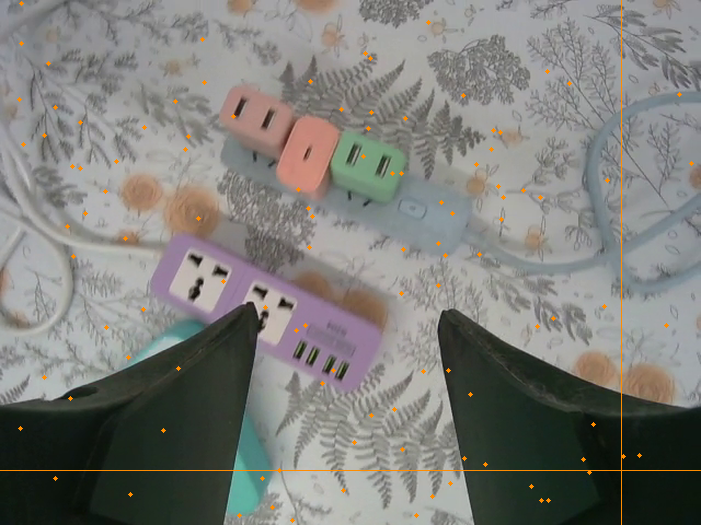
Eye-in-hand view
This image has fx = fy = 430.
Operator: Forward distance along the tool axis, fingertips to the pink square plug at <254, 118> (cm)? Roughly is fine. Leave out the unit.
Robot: 14
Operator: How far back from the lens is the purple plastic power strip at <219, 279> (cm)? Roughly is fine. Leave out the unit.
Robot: 29
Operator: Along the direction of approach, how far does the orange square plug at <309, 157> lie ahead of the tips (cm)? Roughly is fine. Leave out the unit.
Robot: 13
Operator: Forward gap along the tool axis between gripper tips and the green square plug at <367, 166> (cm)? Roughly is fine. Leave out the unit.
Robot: 12
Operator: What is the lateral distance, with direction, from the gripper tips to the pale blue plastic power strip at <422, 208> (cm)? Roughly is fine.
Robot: 5 to the right
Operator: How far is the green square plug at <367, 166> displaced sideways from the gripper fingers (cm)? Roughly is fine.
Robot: 1 to the right
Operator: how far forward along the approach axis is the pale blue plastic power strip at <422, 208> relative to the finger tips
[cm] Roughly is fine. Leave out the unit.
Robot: 13
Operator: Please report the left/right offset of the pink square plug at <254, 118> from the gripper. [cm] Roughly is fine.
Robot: 6 to the left
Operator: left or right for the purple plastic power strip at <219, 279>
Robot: left
